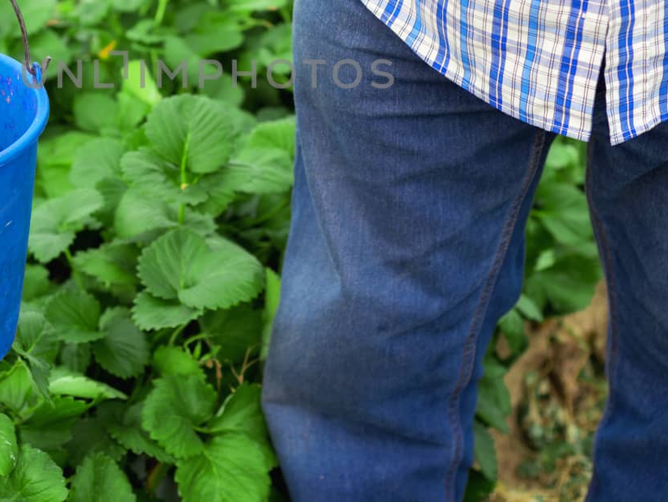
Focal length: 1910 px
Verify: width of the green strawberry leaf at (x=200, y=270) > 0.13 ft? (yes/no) Yes.
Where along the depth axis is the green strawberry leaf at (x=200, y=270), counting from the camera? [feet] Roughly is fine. 5
